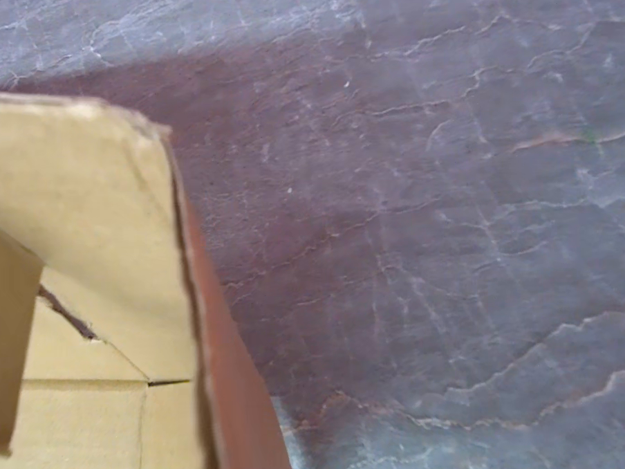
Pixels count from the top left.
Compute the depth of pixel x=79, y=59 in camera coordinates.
~27.3 centimeters

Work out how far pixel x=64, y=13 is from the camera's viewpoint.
~28.8 centimeters

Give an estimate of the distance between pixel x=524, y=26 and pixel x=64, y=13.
~26.4 centimeters

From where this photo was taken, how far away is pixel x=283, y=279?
~21.9 centimeters

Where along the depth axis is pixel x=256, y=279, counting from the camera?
~21.8 centimeters

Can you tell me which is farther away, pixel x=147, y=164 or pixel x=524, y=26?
pixel x=524, y=26

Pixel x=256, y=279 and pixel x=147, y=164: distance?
~14.5 centimeters

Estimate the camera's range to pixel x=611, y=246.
~22.4 centimeters

